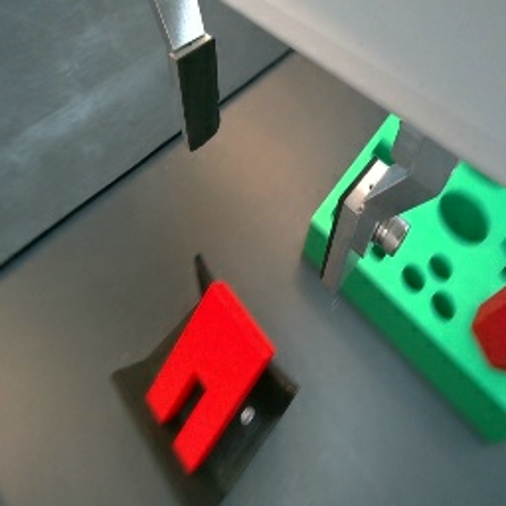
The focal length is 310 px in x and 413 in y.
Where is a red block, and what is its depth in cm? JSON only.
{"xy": [222, 348], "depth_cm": 24.2}
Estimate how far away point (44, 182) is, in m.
0.35
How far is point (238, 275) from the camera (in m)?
0.35
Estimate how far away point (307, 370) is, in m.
0.31
